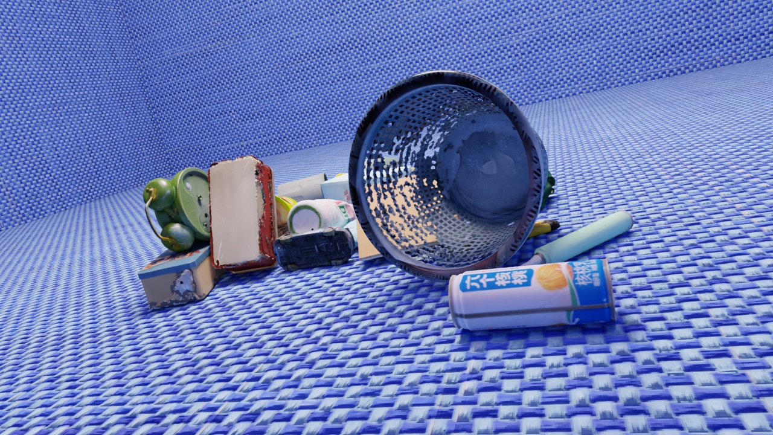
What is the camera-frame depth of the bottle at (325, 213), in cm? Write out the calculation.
Edges: (287, 221), (354, 211)
Physical span across the view ≈ 11.4 cm
Apparent span = √((354 − 287)² + (221 − 211)²) = 68 px
Focal length ≈ 550 px
Depth = focal length × physical span / apparent span = 550 × 11.4 / 68 = 92.2 cm
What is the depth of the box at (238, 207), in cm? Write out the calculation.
Edges: (240, 157), (246, 272)
Physical span across the view ≈ 17.4 cm
Apparent span = √((246 − 240)² + (272 − 157)²) = 115 px
Depth = focal length × physical span / apparent span = 550 × 17.4 / 115 = 83.2 cm
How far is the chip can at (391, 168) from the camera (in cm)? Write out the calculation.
Edges: (333, 176), (412, 168)
Physical span across the view ≈ 16.3 cm
Apparent span = √((412 − 333)² + (176 − 168)²) = 79 px
Depth = focal length × physical span / apparent span = 550 × 16.3 / 79 = 113.5 cm
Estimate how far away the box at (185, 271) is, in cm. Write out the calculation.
Edges: (144, 292), (222, 272)
Physical span across the view ≈ 12.2 cm
Apparent span = √((222 − 144)² + (292 − 272)²) = 81 px
Depth = focal length × physical span / apparent span = 550 × 12.2 / 81 = 82.8 cm
